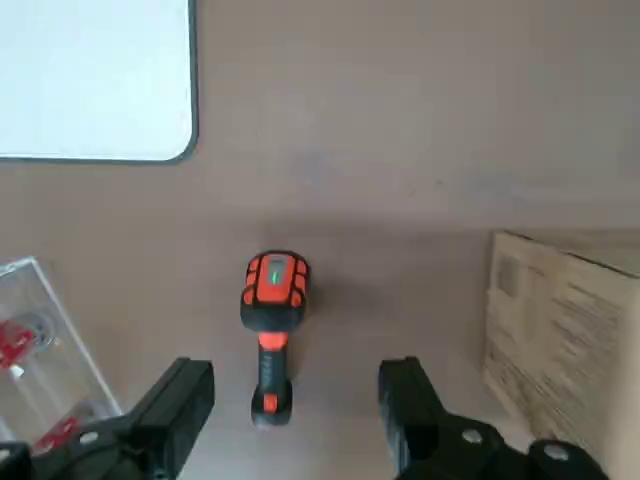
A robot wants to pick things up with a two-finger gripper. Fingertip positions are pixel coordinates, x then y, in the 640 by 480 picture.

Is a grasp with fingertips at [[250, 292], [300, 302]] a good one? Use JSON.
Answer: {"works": false, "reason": "too_narrow"}

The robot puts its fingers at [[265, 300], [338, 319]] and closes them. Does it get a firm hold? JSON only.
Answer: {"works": false, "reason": "finger_hits_object"}

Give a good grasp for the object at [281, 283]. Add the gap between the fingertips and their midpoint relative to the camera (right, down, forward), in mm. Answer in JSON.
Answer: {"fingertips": [[235, 293], [313, 310]], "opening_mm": 87, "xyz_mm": [-53, 63, 422]}

